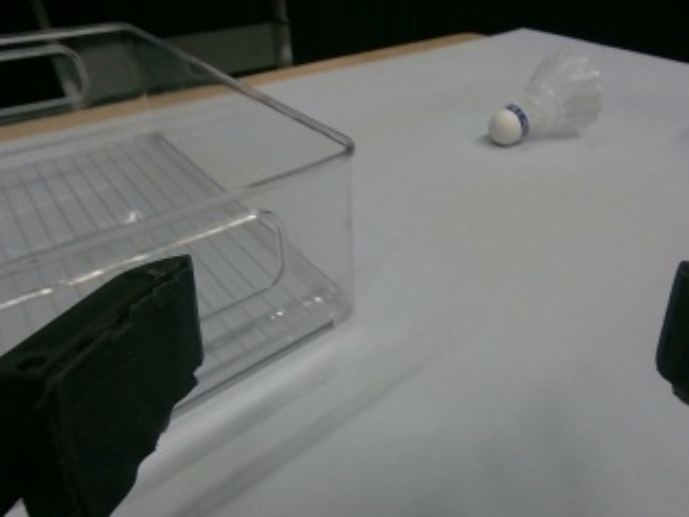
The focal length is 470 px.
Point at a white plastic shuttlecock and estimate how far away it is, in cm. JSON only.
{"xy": [558, 108], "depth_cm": 34.1}
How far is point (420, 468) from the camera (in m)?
0.15
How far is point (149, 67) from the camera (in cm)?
31.0
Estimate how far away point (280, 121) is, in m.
0.19
